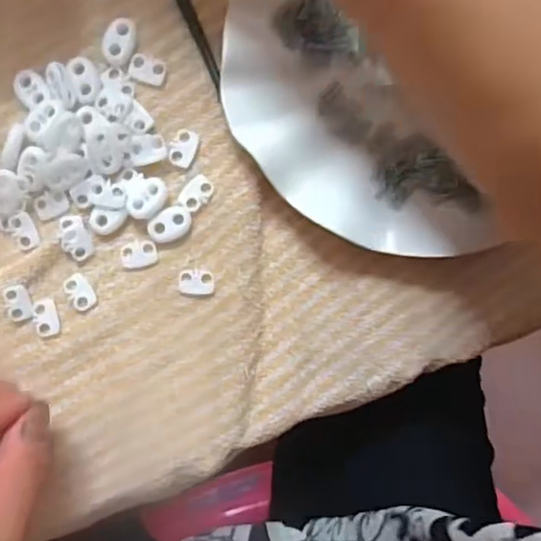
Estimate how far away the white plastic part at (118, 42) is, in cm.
29.0
